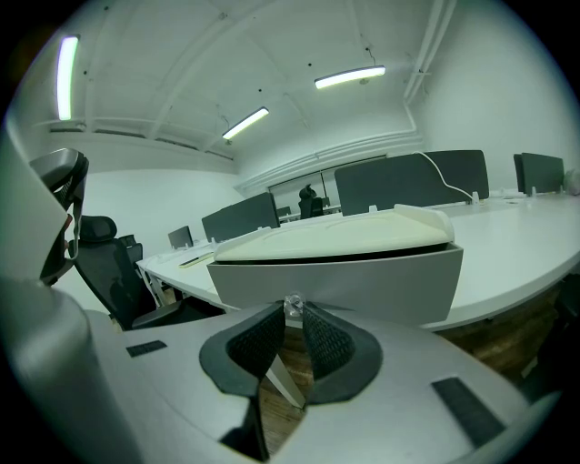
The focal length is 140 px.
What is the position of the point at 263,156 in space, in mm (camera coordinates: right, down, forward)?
(-824, -2308, 3766)

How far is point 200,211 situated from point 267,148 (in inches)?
102.18

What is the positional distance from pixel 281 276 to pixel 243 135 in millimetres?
4438

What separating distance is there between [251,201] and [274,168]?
3195 millimetres

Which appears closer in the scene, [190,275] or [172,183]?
[190,275]

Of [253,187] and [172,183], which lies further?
[253,187]

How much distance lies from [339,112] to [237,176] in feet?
11.910

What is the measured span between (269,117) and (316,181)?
7.345 feet

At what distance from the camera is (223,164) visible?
12.359 ft

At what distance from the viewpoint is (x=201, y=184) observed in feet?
10.027

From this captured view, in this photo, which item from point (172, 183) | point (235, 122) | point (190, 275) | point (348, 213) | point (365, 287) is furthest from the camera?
point (235, 122)

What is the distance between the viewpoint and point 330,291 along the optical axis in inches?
3.92

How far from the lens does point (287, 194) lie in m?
4.467

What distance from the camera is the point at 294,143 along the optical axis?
3.334 metres

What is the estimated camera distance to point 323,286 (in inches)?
3.98

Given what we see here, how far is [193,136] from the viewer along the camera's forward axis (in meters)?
2.646

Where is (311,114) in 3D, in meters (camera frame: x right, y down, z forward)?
(0.538, -3.062, 2.832)

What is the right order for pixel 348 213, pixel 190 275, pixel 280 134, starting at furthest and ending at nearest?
pixel 280 134 → pixel 348 213 → pixel 190 275

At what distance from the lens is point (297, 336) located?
823 millimetres

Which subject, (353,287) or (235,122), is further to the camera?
(235,122)

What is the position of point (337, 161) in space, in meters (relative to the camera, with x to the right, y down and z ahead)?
(1.314, -1.955, 3.376)

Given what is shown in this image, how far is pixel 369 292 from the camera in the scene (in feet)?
0.289

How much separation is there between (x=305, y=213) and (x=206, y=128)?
3.343 meters
